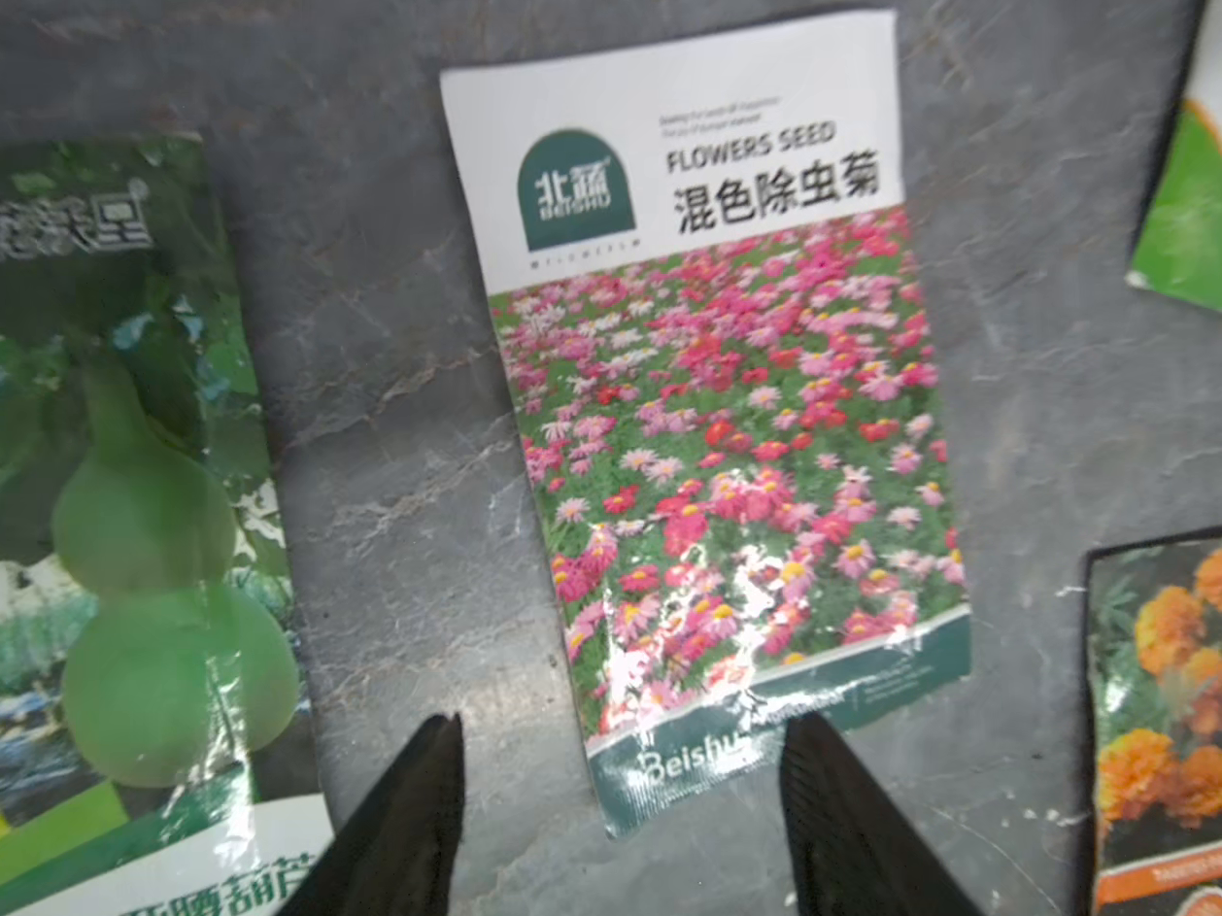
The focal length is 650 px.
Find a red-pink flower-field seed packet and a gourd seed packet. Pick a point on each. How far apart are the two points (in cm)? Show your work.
Red-pink flower-field seed packet: at (682, 177), depth: about 15.1 cm
Gourd seed packet: at (2, 735), depth: about 12.7 cm
Difference across the image: about 17.3 cm
Depth difference = 15.1 - 12.7 = 2.4 cm
Total distance = sqrt(difference across the image^2 + depth difference^2) = sqrt(17.3^2 + 2.4^2) = 17.5 cm
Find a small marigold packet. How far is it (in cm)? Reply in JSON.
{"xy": [1220, 614], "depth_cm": 21.5}
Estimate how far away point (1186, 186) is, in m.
0.184
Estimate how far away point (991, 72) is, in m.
0.171
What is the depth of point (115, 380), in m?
0.125
